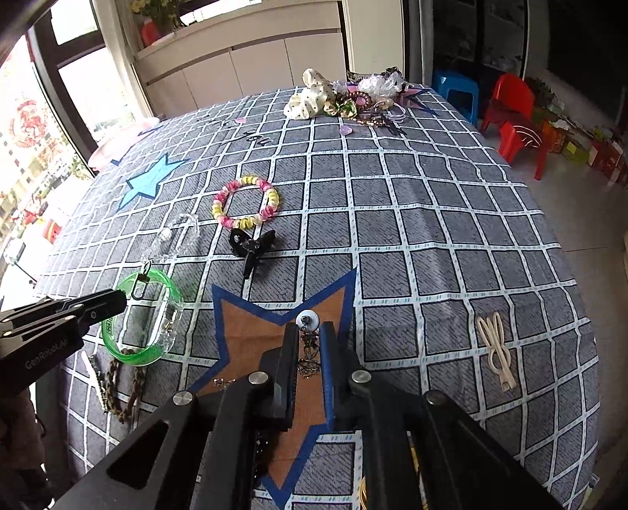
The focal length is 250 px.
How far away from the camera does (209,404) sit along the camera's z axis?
0.061 metres

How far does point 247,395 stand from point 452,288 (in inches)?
5.91

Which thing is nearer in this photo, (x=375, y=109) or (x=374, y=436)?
(x=374, y=436)

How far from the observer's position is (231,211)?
0.223m

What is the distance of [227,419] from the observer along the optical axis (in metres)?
0.052

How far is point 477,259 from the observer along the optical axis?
0.165m

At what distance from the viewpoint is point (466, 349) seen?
0.420 ft

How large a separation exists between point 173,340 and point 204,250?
0.269ft

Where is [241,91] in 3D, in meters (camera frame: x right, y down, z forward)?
(-0.391, -0.918, 1.107)

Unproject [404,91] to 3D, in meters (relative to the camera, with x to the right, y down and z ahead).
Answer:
(0.146, -0.266, 0.313)

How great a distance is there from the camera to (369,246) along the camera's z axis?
0.183 m

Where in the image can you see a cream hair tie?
(497, 348)

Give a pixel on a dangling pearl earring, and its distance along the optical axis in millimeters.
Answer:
(308, 320), 122 millimeters

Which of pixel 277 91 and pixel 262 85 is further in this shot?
pixel 262 85

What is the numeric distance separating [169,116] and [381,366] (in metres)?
1.646

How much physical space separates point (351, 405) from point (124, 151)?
67.2 centimetres

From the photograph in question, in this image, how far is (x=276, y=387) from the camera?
7.0cm

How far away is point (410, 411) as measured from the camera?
5.9cm

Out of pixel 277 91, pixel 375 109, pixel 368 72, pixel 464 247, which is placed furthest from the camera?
pixel 368 72
